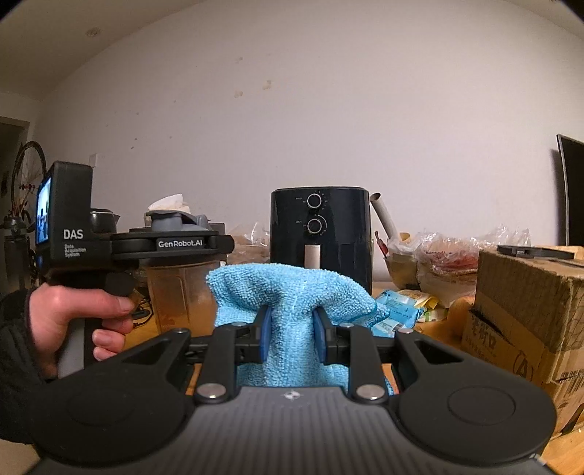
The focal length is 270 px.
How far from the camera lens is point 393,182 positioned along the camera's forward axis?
100.7 cm

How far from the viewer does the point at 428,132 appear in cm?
95.1

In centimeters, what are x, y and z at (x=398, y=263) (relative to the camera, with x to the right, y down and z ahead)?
(30.9, 5.0, 73.2)

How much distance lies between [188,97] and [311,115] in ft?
2.162

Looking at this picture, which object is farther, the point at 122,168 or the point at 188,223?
the point at 122,168

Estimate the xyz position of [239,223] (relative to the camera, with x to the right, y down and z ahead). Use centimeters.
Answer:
(-22.0, -9.7, 116.0)

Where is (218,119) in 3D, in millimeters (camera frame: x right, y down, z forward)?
(-336, -595, 1145)

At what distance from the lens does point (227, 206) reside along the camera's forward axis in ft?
3.825

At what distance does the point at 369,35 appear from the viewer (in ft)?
3.128

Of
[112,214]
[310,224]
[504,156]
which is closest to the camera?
[310,224]

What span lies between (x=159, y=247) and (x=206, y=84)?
4.277 feet

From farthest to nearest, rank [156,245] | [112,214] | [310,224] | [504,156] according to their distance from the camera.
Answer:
1. [504,156]
2. [112,214]
3. [310,224]
4. [156,245]

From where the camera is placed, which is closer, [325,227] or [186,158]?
[325,227]

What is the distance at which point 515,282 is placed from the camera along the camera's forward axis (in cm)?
21.1

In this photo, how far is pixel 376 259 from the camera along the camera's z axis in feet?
3.213

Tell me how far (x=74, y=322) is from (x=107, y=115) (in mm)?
1790

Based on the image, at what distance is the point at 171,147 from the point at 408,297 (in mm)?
1247

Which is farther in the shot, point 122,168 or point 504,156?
point 122,168

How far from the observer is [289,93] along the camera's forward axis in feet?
3.493

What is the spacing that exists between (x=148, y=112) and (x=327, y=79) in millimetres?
977

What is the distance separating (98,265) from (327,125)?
106.3cm

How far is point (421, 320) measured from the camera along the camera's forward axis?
1.685 feet

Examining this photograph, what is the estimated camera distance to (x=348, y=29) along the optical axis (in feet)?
3.181
